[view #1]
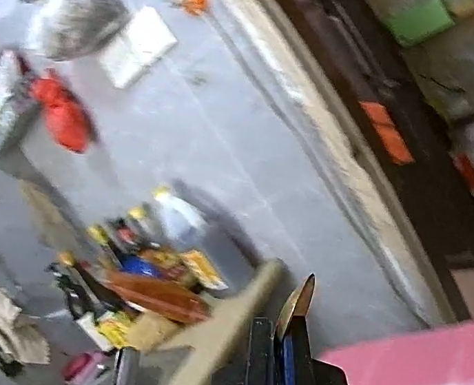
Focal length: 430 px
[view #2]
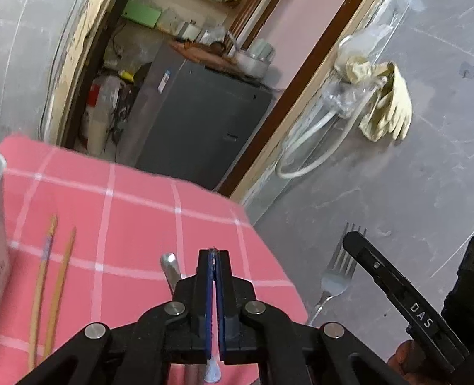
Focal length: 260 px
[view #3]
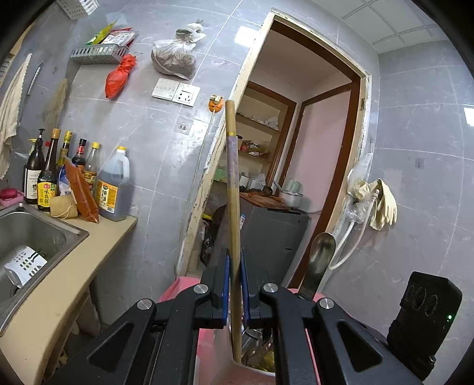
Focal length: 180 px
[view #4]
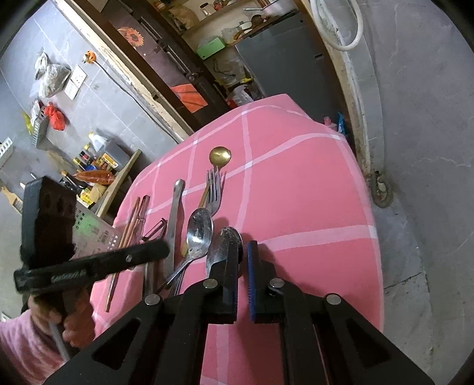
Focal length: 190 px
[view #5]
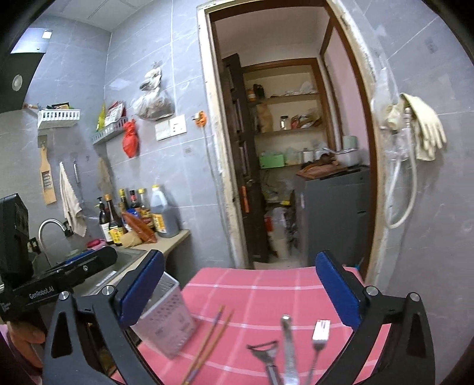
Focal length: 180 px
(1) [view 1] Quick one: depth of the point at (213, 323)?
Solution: 76.7 cm
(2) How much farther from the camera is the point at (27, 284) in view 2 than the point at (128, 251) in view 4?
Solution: 4.1 cm
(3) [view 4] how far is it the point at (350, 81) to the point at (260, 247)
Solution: 72.7 cm
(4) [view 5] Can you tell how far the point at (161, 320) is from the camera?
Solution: 23.4 cm
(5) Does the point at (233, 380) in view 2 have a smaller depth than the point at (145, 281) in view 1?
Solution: yes
